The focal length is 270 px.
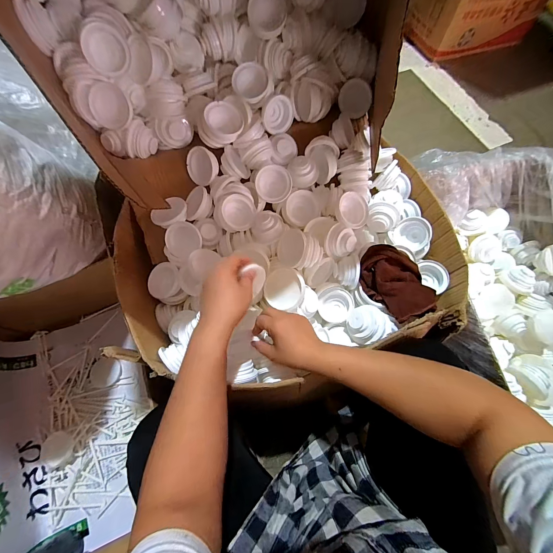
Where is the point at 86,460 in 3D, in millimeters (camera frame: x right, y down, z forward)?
(-477, 462, 667)

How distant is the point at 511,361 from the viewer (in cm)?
65.5

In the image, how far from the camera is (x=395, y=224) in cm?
58.7

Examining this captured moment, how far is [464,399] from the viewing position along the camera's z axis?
281mm

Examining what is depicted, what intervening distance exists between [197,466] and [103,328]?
0.67 meters

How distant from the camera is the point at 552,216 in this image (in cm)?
67.6

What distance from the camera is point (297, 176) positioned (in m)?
0.58

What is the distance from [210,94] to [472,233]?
0.76 meters

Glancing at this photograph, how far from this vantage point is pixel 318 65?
0.56 meters

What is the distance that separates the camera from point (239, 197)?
0.55 metres

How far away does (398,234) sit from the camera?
0.60 meters

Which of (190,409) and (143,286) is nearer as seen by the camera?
(190,409)

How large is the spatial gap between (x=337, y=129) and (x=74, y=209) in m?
0.57

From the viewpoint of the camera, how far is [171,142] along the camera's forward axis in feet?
1.81

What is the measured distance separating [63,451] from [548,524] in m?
0.91

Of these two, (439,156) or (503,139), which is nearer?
(439,156)

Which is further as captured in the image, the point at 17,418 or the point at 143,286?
the point at 17,418

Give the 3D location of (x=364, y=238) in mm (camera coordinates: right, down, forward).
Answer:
(193, -84, 589)

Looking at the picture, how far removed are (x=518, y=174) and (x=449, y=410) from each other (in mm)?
721

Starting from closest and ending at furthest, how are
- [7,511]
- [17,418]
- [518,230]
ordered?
[7,511] → [17,418] → [518,230]

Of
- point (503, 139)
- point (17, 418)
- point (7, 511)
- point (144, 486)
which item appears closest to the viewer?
point (144, 486)

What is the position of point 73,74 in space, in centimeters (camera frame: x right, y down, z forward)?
(-34.5, -34.3, 46.0)

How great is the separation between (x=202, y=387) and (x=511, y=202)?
0.92m
